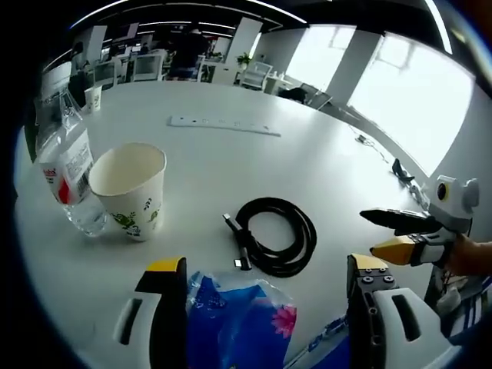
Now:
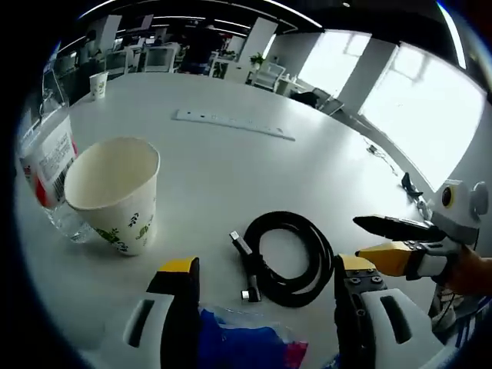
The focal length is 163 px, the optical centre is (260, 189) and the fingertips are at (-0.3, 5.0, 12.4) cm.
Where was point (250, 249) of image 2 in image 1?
[240, 226]
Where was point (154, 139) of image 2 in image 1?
[153, 144]
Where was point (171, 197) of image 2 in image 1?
[174, 191]
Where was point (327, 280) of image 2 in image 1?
[311, 253]
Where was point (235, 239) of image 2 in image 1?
[227, 218]
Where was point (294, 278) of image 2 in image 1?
[282, 250]
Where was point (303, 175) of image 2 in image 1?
[292, 167]
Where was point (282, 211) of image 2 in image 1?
[269, 197]
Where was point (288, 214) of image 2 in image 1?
[275, 200]
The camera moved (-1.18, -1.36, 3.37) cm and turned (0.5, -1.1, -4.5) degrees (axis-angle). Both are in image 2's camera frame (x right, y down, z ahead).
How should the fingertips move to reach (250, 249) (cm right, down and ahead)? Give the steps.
In image 1: (240, 226)
Lens distortion: small
Corrected for the turn = (240, 226) rotated by (-0.5, 1.1, 4.5) degrees = (240, 226)
Disparity in y = 226 - 249 = -23 px
Pixels from centre = 226 - 189 = 37 px
Depth = (focal length * move down - pixels from centre * move ahead) / disparity = (163 * (-1.36) - 37 * 3.37) / (-23) = (-221.68 - 124.69) / (-23) = -346.37 / (-23) = 15.1 cm
Right of the camera ≈ -1.0 cm
Down from the camera ≈ 5.8 cm
Offset = (right, down, depth) - fingertips = (-1.0, 5.8, 15.1) - (-0.3, 5.0, 12.4) = (-0.7, 0.8, 2.7) cm
Between the fingers? no
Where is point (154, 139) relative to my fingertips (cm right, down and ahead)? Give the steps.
In image 1: (153, 144)
Lens distortion: too large to triangulate
Depth ≈ 21.3 cm
Right of the camera ≈ -17.3 cm
Down from the camera ≈ -8.1 cm
Offset = (right, down, depth) - fingertips = (-17.3, -8.1, 21.3) - (-0.3, 5.0, 12.4) = (-17.0, -13.1, 8.9) cm
Between the fingers? no
